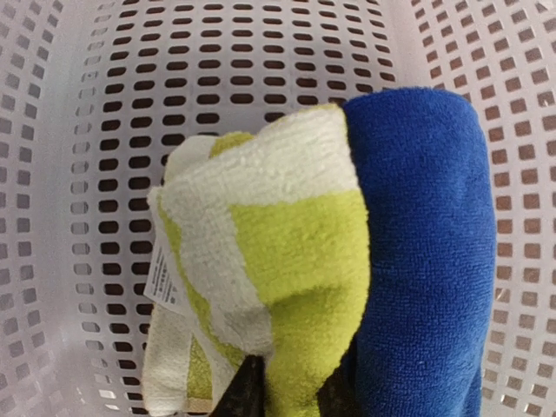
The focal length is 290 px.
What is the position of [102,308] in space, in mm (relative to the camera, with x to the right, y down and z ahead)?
(-85, 43, 114)

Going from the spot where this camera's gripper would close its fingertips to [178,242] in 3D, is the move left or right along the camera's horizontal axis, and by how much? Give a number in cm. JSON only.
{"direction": "left", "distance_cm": 3.3}

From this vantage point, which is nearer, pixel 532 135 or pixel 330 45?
pixel 532 135

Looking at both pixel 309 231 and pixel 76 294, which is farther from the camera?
pixel 76 294

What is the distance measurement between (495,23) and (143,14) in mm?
178

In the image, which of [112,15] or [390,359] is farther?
[112,15]

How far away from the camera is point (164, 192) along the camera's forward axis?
0.262 feet

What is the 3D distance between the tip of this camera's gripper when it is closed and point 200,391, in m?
0.041

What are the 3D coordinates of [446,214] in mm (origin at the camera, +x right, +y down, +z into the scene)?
(51, -1, 83)

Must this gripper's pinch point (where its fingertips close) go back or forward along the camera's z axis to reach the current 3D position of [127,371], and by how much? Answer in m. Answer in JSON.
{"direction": "forward", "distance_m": 0.022}

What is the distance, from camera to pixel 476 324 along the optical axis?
0.262 ft

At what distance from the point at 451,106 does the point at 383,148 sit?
31 mm

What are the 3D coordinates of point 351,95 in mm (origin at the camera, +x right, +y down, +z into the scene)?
(34, -63, 141)

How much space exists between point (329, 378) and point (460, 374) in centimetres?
5.2

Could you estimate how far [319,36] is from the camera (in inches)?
5.44

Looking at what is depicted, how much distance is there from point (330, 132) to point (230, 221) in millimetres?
35

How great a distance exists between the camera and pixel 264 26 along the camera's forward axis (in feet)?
0.434

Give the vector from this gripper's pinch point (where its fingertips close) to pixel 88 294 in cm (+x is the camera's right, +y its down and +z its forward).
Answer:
(-9.4, -1.7, 2.0)

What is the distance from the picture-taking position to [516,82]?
3.54 inches

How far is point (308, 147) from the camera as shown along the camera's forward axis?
0.073 m

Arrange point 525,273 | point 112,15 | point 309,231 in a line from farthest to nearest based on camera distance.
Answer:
point 112,15 > point 525,273 > point 309,231

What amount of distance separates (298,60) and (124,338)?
16.2cm

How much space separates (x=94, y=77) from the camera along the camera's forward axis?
11.5 centimetres

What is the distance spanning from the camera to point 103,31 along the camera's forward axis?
4.53 inches

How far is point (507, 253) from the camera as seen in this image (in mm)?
103

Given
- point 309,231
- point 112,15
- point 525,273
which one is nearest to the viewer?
point 309,231

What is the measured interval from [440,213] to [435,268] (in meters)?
0.017
